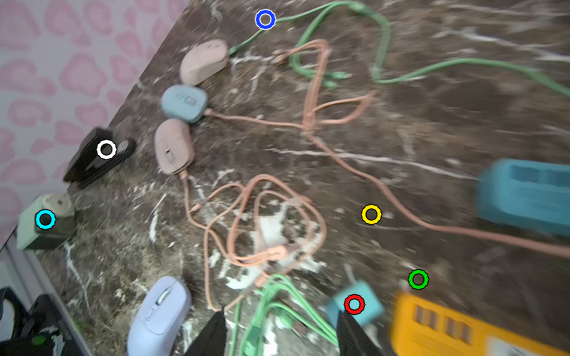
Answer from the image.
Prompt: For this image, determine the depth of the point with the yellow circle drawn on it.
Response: 24.4 centimeters

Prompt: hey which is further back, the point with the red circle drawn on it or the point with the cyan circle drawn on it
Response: The point with the cyan circle drawn on it

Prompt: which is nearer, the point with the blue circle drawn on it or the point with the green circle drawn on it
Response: The point with the green circle drawn on it

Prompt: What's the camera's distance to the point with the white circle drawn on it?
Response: 41.5 centimeters

